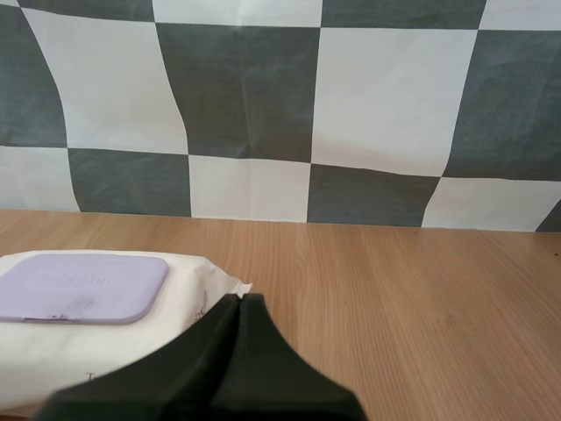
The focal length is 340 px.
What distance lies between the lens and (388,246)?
1.403 ft

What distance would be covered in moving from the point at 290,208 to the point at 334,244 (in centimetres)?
7.9

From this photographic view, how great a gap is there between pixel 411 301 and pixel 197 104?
0.313m

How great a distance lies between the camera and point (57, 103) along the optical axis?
1.332 ft

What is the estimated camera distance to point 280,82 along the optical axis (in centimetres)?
35.6

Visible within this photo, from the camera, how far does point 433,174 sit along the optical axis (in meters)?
0.415

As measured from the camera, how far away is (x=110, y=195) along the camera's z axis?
0.457 metres

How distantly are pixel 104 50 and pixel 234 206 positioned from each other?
23.0 centimetres

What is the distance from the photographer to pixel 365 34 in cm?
33.1

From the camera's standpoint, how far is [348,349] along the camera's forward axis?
0.286 m

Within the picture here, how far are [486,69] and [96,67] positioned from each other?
42.2 centimetres

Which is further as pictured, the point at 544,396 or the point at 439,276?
the point at 439,276

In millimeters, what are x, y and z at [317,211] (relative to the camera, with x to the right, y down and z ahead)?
(48, -3, 462)

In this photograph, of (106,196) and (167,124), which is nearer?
(167,124)

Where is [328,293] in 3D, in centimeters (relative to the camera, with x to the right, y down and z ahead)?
(4.6, 8.1, 34.6)

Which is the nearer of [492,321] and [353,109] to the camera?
[492,321]

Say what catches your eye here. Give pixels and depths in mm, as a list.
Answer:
- pack (105, 341): 198 mm

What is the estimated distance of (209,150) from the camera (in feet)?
1.402
